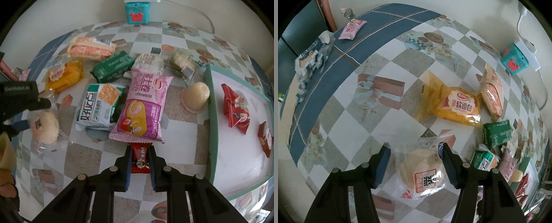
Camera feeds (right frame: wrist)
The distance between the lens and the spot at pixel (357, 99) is 6.5in.
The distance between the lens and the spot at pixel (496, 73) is 8.2in.
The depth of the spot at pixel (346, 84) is 6.6in.
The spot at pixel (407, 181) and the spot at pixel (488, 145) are 5.9in apart.
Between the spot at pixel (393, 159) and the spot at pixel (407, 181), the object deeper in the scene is the spot at pixel (393, 159).
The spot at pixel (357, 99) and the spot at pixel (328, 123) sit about 3.0in from each other.
